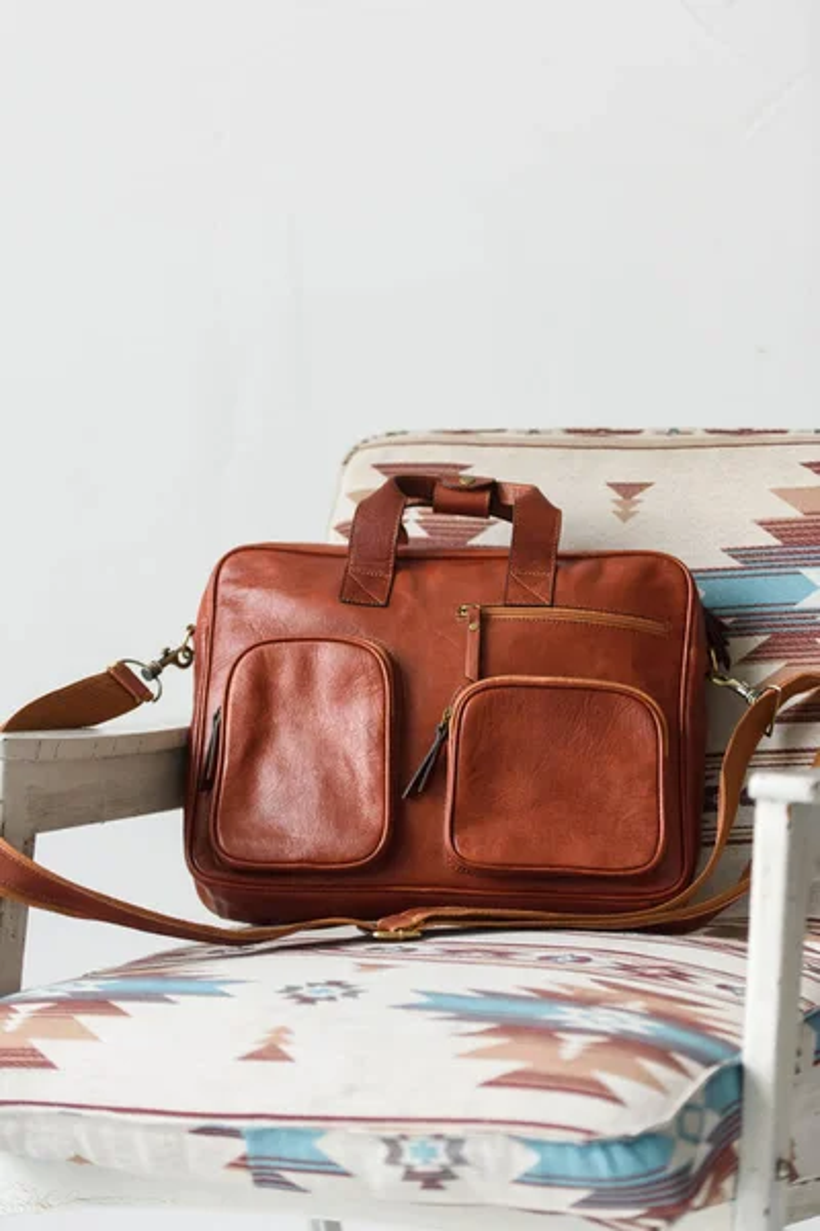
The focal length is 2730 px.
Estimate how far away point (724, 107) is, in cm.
243.9
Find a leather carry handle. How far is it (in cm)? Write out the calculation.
Position in the image: (462, 503)
Endpoints: (351, 536), (560, 530)
Apparent span = sqrt((560 - 351)**2 + (536 - 530)**2) = 209 px
Actual span ~ 15.4 cm
Distance from the camera = focal length * actual span / apparent span = 2730 * 15.4 / 209 = 201.2 cm
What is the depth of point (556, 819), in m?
1.921
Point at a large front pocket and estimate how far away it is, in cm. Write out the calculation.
Position in the image: (304, 756)
Endpoints: (283, 868), (324, 639)
Apparent span = sqrt((324 - 283)**2 + (868 - 639)**2) = 233 px
Actual span ~ 16.9 cm
Distance from the camera = focal length * actual span / apparent span = 2730 * 16.9 / 233 = 198.0 cm
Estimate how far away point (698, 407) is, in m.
2.462
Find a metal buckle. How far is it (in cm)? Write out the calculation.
Position in the image: (165, 661)
Endpoints: (144, 680), (193, 632)
Apparent span = sqrt((193 - 144)**2 + (680 - 632)**2) = 69 px
Actual span ~ 5.1 cm
Distance from the camera = focal length * actual span / apparent span = 2730 * 5.1 / 69 = 201.8 cm
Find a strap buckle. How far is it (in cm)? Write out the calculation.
Position in the image: (743, 688)
Endpoints: (710, 655), (775, 710)
Apparent span = sqrt((775 - 710)**2 + (710 - 655)**2) = 85 px
Actual span ~ 6.3 cm
Distance from the camera = focal length * actual span / apparent span = 2730 * 6.3 / 85 = 202.3 cm
